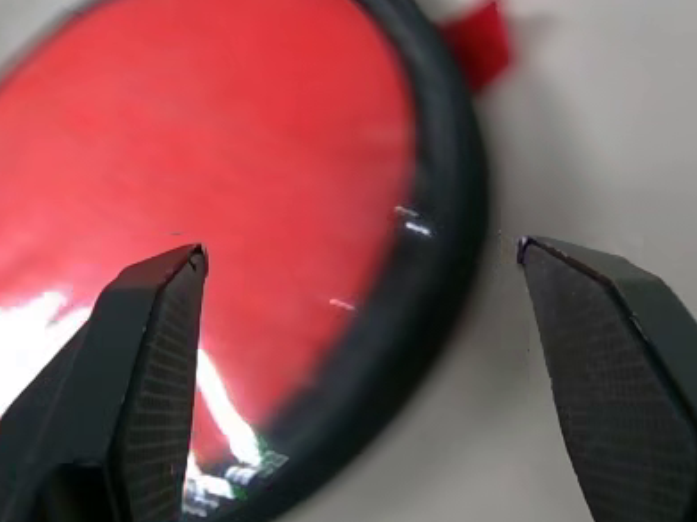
1. How much farther than point (662, 293) is point (312, 291) from the camera (inches)? Digits only.
3.0
2. Find which of point (617, 398) and point (459, 132) lies farther from the camera.
point (459, 132)
3. does point (385, 29) sit further than 12in away from the lens
(yes/no)
No.
4. When you look at this photo, can you tell me which of the two, point (391, 25) or point (596, 300), is positioned farther away from the camera that took it?
point (391, 25)
